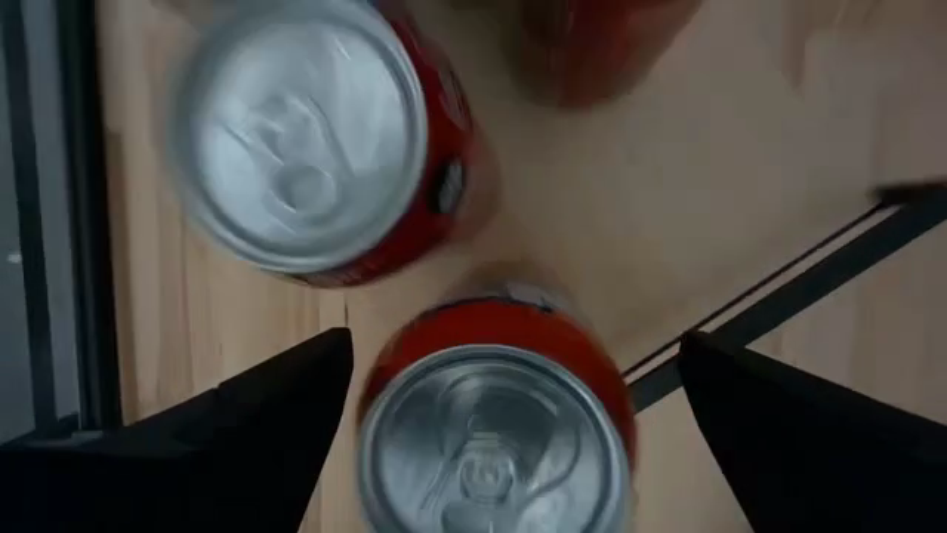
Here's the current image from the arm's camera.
The fingertips will meet the silver-and-red can at (x=327, y=142) after a gripper-frame move of 3.7 cm to the left, 4.7 cm up and 0.6 cm back.
